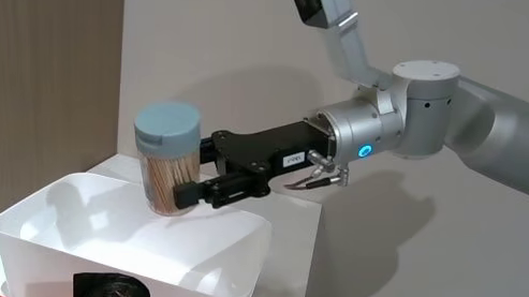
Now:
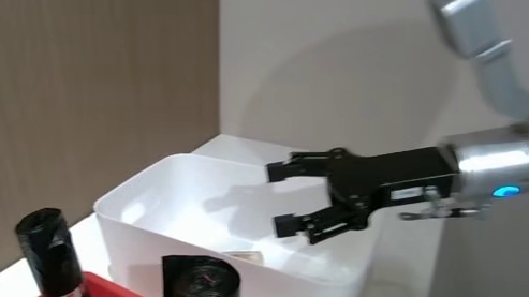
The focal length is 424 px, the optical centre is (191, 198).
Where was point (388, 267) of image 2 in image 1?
[271, 282]
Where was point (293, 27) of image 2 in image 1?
[191, 59]
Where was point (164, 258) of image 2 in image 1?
[75, 276]
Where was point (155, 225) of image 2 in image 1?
[55, 243]
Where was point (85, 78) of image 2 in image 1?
out of view
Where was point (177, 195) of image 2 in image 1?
[77, 213]
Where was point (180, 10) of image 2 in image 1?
[85, 30]
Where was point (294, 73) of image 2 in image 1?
[191, 101]
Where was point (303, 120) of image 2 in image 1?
hidden
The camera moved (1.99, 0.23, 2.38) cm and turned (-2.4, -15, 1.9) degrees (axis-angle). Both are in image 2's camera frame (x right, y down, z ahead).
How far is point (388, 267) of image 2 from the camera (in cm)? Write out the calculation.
In image 1: (271, 282)
Lens distortion: small
With the camera's turn undone = (271, 282) rotated by (2.4, 15, -1.9) degrees = (397, 265)
Parallax in x = 397 - 388 = 9 px, too small to triangulate
Depth by eye ≈ 55.6 cm
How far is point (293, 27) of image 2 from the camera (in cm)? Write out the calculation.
In image 1: (191, 59)
Lens distortion: small
With the camera's turn undone = (191, 59) rotated by (2.4, 15, -1.9) degrees = (300, 32)
Parallax in x = 300 - 293 = 7 px, too small to triangulate
Depth by eye ≈ 81.7 cm
